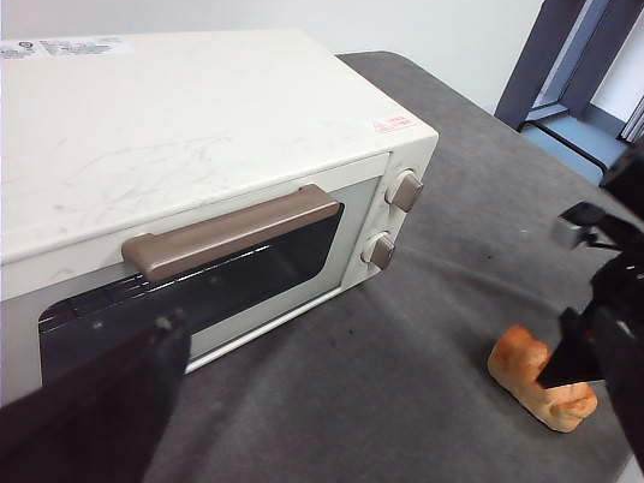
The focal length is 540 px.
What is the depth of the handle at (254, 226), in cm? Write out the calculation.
Physical span ≈ 13.2 cm
Edges: (127, 265), (335, 202)
Span in pixels = √((335 − 127)² + (265 − 202)²) = 217 px
Distance = focal length × physical span ÷ span in pixels = 540 × 13.2 ÷ 217 = 32.8 cm
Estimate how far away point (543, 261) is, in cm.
74.7
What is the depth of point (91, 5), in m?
0.667
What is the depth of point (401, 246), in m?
0.673
